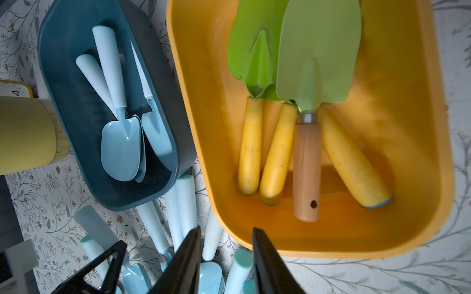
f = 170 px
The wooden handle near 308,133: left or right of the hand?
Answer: right
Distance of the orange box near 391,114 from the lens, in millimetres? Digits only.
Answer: 128
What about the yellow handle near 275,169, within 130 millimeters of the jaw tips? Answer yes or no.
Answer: yes
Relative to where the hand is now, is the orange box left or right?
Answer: right
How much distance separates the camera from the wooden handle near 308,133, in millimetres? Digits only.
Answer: 140
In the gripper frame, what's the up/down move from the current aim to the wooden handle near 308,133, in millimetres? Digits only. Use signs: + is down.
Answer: -33
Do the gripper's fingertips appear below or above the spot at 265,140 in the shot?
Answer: below
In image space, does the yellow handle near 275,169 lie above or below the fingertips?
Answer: above
